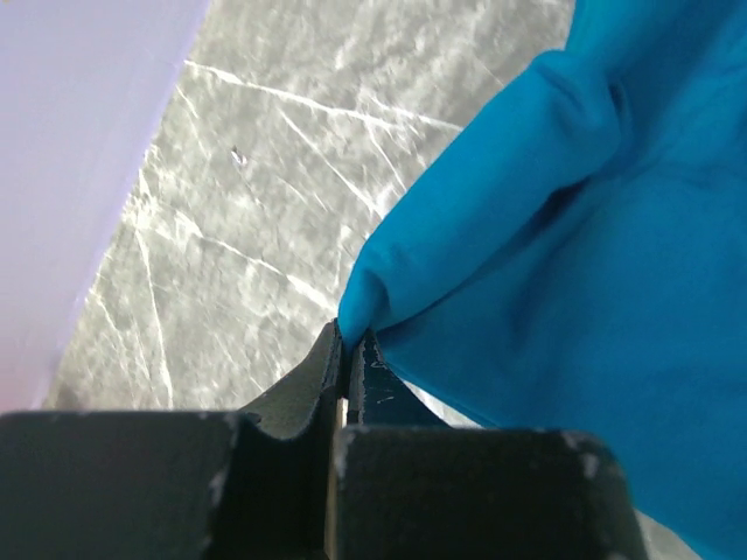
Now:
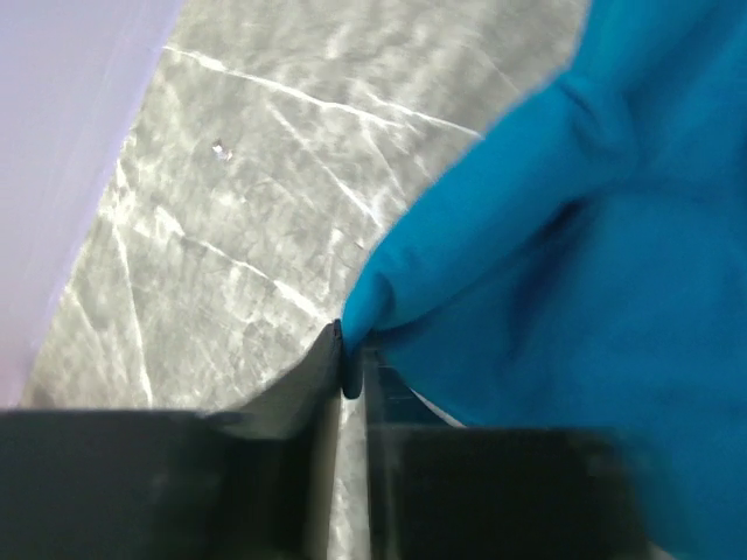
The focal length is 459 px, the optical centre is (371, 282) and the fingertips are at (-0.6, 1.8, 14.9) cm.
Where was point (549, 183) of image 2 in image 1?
[535, 171]
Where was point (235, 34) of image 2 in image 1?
[249, 49]
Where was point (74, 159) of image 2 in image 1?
[100, 168]
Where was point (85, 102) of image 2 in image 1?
[111, 114]
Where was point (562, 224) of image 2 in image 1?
[557, 214]
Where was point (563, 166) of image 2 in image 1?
[548, 155]
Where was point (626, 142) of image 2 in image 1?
[612, 125]
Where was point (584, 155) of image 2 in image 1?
[568, 141]
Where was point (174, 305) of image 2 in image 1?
[193, 302]
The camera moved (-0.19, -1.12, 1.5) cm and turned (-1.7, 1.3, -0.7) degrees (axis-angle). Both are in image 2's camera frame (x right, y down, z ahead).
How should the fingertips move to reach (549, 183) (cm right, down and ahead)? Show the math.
Same point in image 1: (535, 171)
Lens distortion: small
With the camera's turn undone = (535, 171) rotated by (1.7, -1.3, 0.7) degrees = (526, 159)
Disparity in y = 159 - 183 = -24 px
Pixels from centre = 159 - 282 = -123 px
Depth = (focal length × move down - pixels from centre × move ahead) / disparity = (459 × (-1.12) - (-123) × 1.5) / (-24) = (-514.08 - (-184.5)) / (-24) = -329.58 / (-24) = 13.7 cm
Right of the camera = (x - centre x) × depth / focal length = (549 - 371) × 13.7 / 459 = 5.3 cm
Down from the camera = (y - centre y) × depth / focal length = (183 - 282) × 13.7 / 459 = -3.0 cm
Offset = (right, down, depth) - fingertips = (5.3, -3.0, 13.7) - (-0.6, 1.8, 14.9) = (5.9, -4.8, -1.2) cm
Between the fingers? no
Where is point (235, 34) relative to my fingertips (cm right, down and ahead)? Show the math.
Same point in image 1: (249, 49)
Lens distortion: small
With the camera's turn undone = (249, 49) rotated by (1.7, -1.3, 0.7) degrees = (239, 28)
Disparity in y = 28 - 34 = -6 px, too small to triangulate
Depth ≈ 26.6 cm
Right of the camera ≈ -8.0 cm
Down from the camera ≈ -14.6 cm
Offset = (right, down, depth) - fingertips = (-8.0, -14.6, 26.6) - (-0.6, 1.8, 14.9) = (-7.4, -16.4, 11.7) cm
Between the fingers? no
